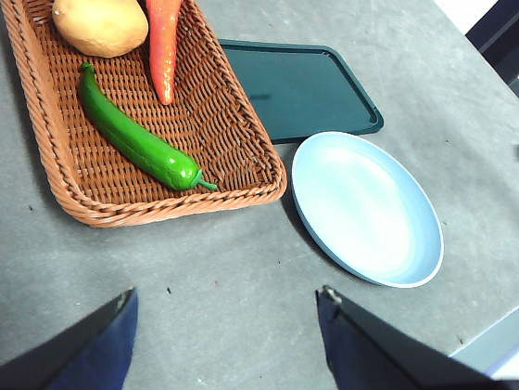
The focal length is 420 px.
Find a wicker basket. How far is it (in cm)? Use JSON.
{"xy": [56, 170], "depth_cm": 28.2}
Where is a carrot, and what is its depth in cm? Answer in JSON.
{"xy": [163, 38], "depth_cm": 41.4}
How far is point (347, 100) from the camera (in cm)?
59.2
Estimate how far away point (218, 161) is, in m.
0.402
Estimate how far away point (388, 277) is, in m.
0.445
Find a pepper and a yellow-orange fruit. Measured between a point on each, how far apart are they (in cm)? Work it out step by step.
Pepper: pixel (136, 139), depth ≈ 35.1 cm
Yellow-orange fruit: pixel (101, 21), depth ≈ 37.6 cm
Difference across the image ≈ 11.4 cm
Depth difference = 37.6 - 35.1 = 2.5 cm
Straight-line distance = √(difference across the image² + depth difference²) = √(11.4² + 2.5²) = 11.7 cm
